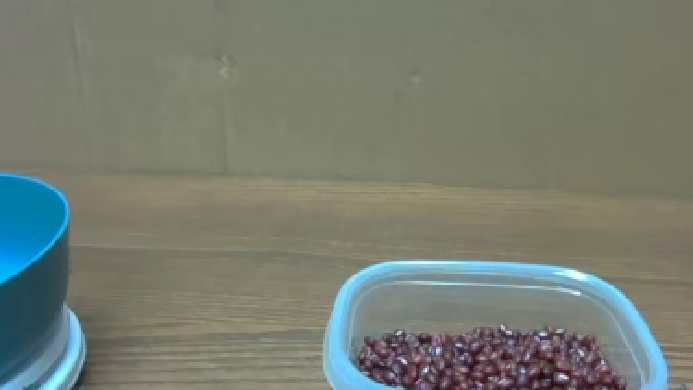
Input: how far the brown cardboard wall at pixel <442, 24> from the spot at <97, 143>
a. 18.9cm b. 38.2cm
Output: b. 38.2cm
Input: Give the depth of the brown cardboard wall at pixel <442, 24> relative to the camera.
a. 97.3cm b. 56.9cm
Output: b. 56.9cm
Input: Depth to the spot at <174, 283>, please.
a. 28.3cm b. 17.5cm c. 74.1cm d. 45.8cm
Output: d. 45.8cm
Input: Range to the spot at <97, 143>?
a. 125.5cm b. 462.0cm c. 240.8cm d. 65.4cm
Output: d. 65.4cm
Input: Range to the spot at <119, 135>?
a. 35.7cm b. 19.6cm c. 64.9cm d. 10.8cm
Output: c. 64.9cm
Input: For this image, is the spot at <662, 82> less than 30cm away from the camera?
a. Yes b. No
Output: b. No
